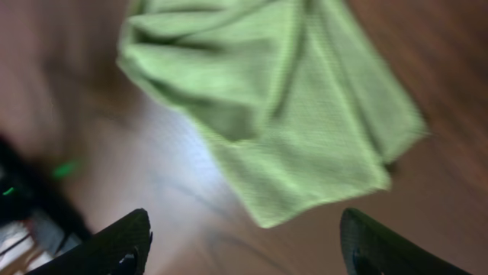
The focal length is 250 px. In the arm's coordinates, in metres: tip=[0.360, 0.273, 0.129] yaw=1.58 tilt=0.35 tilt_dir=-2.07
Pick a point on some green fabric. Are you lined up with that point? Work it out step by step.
Green fabric: at (268, 67)
Going straight down, the gripper lands at: (290, 137)
Error right in the image ≈ -0.020 m
Error up in the image ≈ 0.061 m
Image right, in the arm's axes = (cos(yaw), sin(yaw)) = (cos(1.58), sin(1.58)) = (-0.009, 1.000)
Image up, in the arm's axes = (-sin(yaw), cos(yaw)) = (-1.000, -0.009)
Move = error right × image right + error up × image up = -0.020 × (-0.009, 1.000) + 0.061 × (-1.000, -0.009) = (-0.061, -0.021) m
Target = tip + move = (0.360, 0.273) + (-0.061, -0.021) = (0.299, 0.252) m
Length of the move = √((-0.061)² + (-0.021)²) = 0.065 m
Lined up (within 0.02 m)? 0.065 ≥ 0.02, so no
